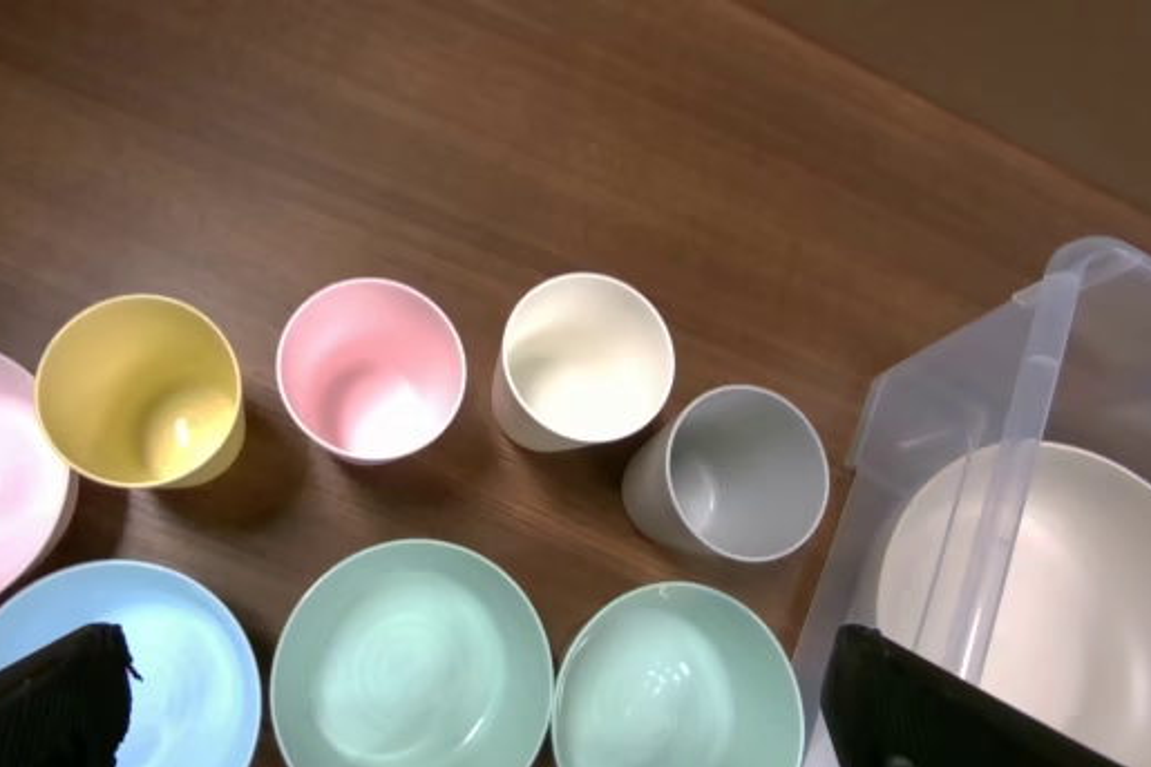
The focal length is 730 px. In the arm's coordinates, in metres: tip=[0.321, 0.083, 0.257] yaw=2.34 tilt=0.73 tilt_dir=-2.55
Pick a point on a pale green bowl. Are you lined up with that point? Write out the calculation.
Pale green bowl: at (414, 671)
Spot straight below the gripper: (392, 615)
Gap right in the picture ≈ 0.012 m
Gap up in the picture ≈ -0.027 m
Picture right, in the arm's axes = (cos(yaw), sin(yaw)) = (cos(2.34), sin(2.34)) = (-0.696, 0.718)
Picture up, in the arm's axes = (-sin(yaw), cos(yaw)) = (-0.718, -0.696)
Move = gap right * picture right + gap up * picture up = 0.012 * (-0.696, 0.718) + (-0.027) * (-0.718, -0.696) = (0.011, 0.027) m
Goal = tip + move = (0.321, 0.083) + (0.011, 0.027) = (0.332, 0.110) m
Distance to move = sqrt(0.011^2 + 0.027^2) = 0.029 m
Lined up (within 0.02 m)? 0.029 >= 0.02, so no
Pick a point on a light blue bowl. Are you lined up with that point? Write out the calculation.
Light blue bowl: at (184, 752)
Spot straight below the gripper: (392, 615)
Gap right in the picture ≈ -0.091 m
Gap up in the picture ≈ -0.061 m
Picture right, in the arm's axes = (cos(yaw), sin(yaw)) = (cos(2.34), sin(2.34)) = (-0.696, 0.718)
Picture up, in the arm's axes = (-sin(yaw), cos(yaw)) = (-0.718, -0.696)
Move = gap right * picture right + gap up * picture up = -0.091 * (-0.696, 0.718) + (-0.061) * (-0.718, -0.696) = (0.107, -0.023) m
Goal = tip + move = (0.321, 0.083) + (0.107, -0.023) = (0.428, 0.060) m
Distance to move = sqrt(0.107^2 + (-0.023)^2) = 0.109 m
Lined up (within 0.02 m)? 0.109 >= 0.02, so no
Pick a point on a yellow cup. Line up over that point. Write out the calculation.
Yellow cup: at (139, 379)
Spot straight below the gripper: (392, 615)
Gap right in the picture ≈ -0.123 m
Gap up in the picture ≈ 0.105 m
Picture right, in the arm's axes = (cos(yaw), sin(yaw)) = (cos(2.34), sin(2.34)) = (-0.696, 0.718)
Picture up, in the arm's axes = (-sin(yaw), cos(yaw)) = (-0.718, -0.696)
Move = gap right * picture right + gap up * picture up = -0.123 * (-0.696, 0.718) + 0.105 * (-0.718, -0.696) = (0.010, -0.161) m
Goal = tip + move = (0.321, 0.083) + (0.010, -0.161) = (0.331, -0.078) m
Distance to move = sqrt(0.010^2 + (-0.161)^2) = 0.161 m
Already lined up (within 0.02 m)? 0.161 >= 0.02, so no
